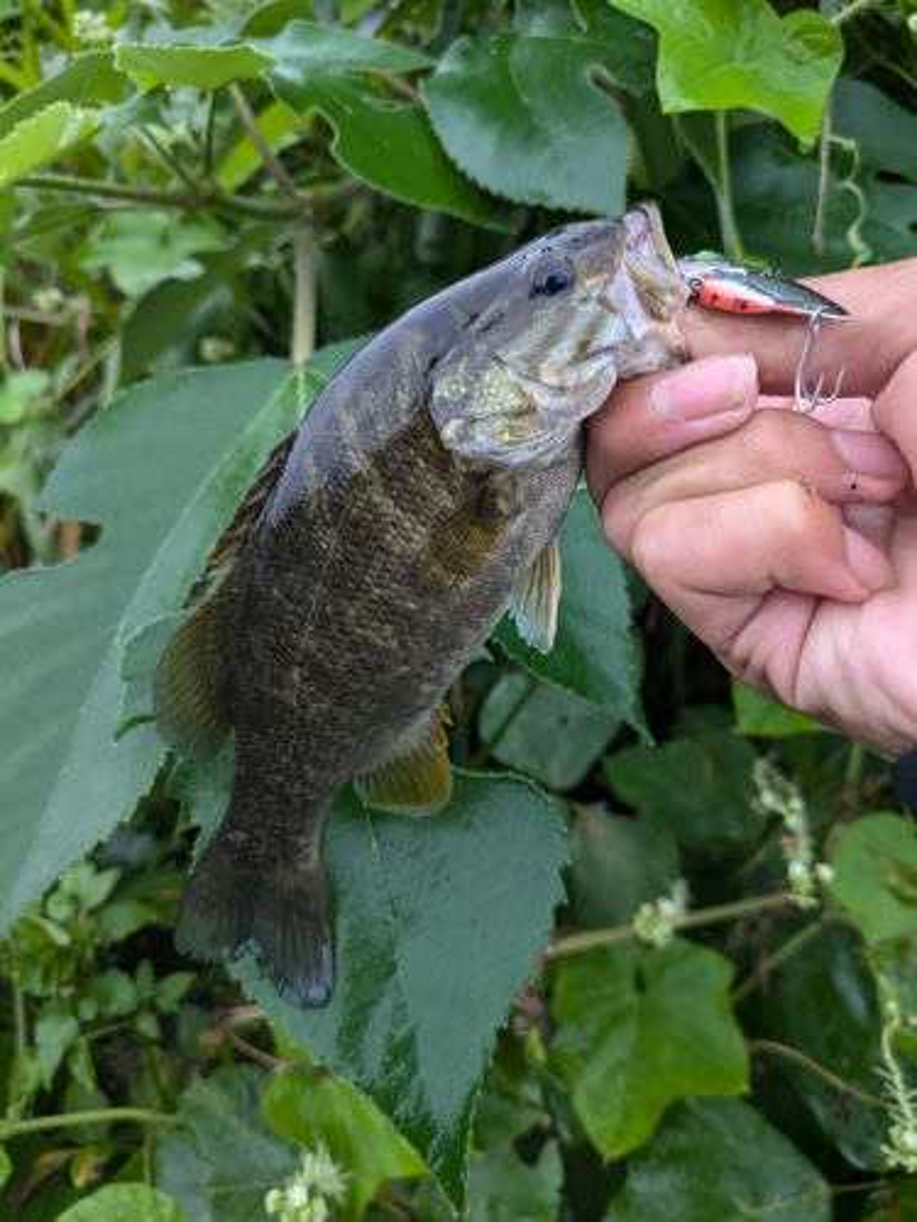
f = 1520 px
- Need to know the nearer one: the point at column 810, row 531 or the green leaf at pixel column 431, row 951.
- The point at column 810, row 531 is the nearer one.
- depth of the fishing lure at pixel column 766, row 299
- Maybe 14.5 inches.
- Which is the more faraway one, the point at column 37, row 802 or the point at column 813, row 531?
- I'd go with the point at column 37, row 802.
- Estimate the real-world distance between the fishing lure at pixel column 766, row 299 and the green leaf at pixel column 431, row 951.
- ~8.2 inches
